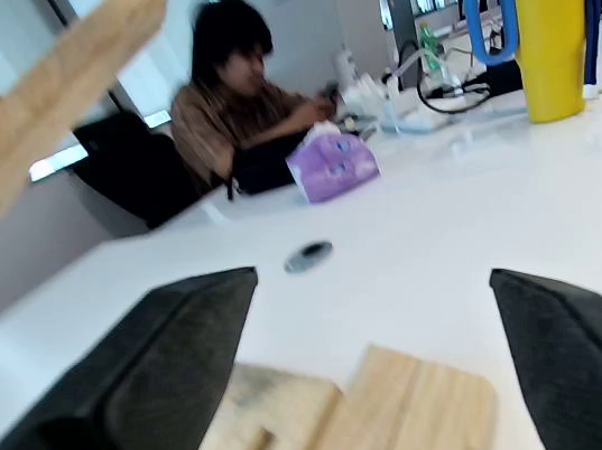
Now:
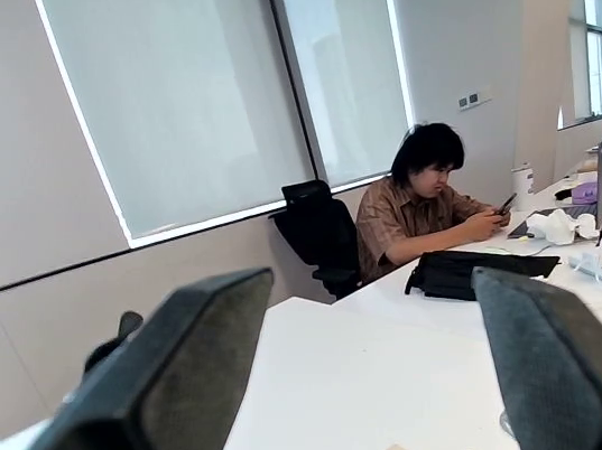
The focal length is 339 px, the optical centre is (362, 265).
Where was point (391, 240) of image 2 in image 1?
[216, 153]
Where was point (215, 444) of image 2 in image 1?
on the gripper
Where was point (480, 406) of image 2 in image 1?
[278, 260]
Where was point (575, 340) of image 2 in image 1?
on the gripper
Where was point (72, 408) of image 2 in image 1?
on the gripper
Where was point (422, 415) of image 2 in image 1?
hidden
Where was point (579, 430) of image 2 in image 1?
on the gripper
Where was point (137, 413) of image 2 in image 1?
on the gripper
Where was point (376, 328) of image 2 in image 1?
[192, 236]
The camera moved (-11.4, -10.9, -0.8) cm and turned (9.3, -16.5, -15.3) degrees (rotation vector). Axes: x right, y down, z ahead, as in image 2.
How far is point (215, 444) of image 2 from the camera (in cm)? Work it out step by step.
In image 1: it moves with the camera, so can't triangulate
Depth by eye ~ 7.0 cm
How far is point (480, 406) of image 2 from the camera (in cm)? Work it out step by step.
In image 1: (278, 260)
Lens distortion: small
Corrected for the turn = (278, 260) rotated by (-9.3, 16.5, 15.3) degrees = (373, 306)
Shift in x = 373 - 480 = -107 px
Pixels from centre = 373 - 362 = 11 px
Depth = (focal length * move right - pixels from centre * move ahead) / shift = (339 * (-11.4) - 11 * (-0.8)) / (-107) = (-3864.6 - (-8.8)) / (-107) = -3855.8 / (-107) = 36.0 cm
